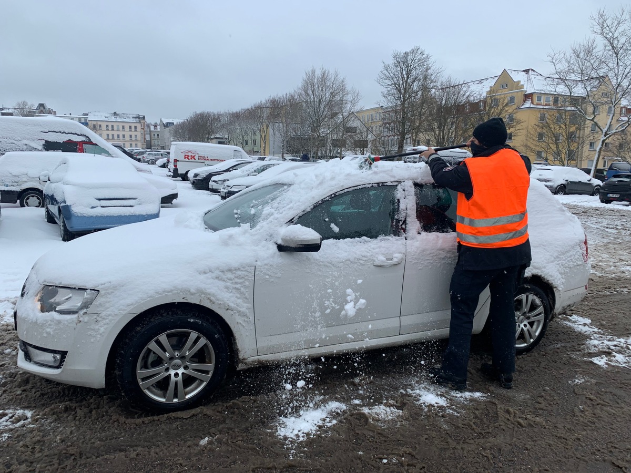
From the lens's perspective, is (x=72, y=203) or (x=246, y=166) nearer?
(x=72, y=203)

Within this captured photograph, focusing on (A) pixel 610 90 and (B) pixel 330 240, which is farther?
(A) pixel 610 90

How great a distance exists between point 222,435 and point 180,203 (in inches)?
490

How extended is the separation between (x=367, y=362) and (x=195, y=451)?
5.50 feet

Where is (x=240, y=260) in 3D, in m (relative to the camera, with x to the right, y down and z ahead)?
(-0.51, 0.17, 2.95)

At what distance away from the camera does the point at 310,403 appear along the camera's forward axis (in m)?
3.10

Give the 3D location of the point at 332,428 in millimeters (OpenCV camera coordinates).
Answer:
(112, 1255, 2842)

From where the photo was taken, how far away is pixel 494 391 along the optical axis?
3.38m

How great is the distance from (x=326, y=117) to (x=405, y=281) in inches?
1439

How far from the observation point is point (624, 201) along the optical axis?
19.3 m

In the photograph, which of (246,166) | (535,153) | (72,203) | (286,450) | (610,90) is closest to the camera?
(286,450)

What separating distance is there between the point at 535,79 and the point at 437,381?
63120mm

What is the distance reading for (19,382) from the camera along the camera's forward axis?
3.27m

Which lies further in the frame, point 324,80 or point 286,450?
point 324,80

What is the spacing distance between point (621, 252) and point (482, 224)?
7476 millimetres

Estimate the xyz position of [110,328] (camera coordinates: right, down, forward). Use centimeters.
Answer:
(-126, 57, 267)

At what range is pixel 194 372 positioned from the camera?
2.91 m

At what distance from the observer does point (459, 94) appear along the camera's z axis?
33656 mm

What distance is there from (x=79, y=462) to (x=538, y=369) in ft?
11.6

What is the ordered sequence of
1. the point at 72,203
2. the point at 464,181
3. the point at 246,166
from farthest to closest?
1. the point at 246,166
2. the point at 72,203
3. the point at 464,181

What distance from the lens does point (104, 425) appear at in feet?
9.16

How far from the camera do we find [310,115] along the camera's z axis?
38656 millimetres

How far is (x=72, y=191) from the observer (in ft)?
24.6
